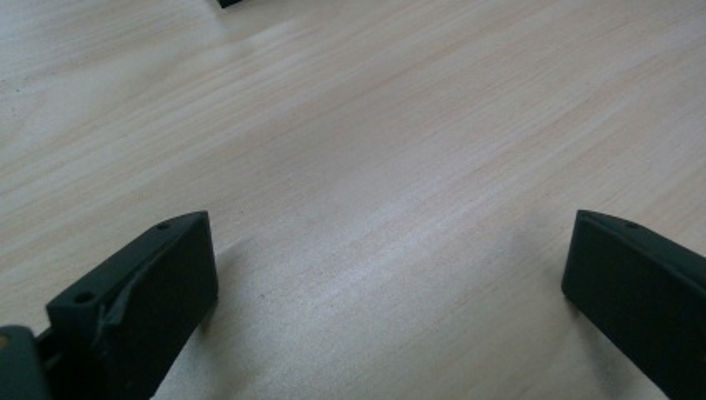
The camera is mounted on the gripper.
Operator: Could you estimate how much farther the point at <298, 312> is from the camera than the point at <182, 239>?
Robot: 24 mm.
Operator: Calculate the distance from the point at <167, 289> to the point at <462, 369>.
Robot: 72 mm.
Operator: So how far is the point at <182, 239> from the point at <615, 304>?
Robot: 87 mm.
Operator: How far does the camera sit from the point at <415, 260>?
Robot: 104 mm.
Operator: What is the true 3D distance from the point at <298, 312> to the point at <397, 45>?
Robot: 107 mm.
Operator: Tell me the distance between the camera and the point at <462, 369>.
Robot: 91 mm.
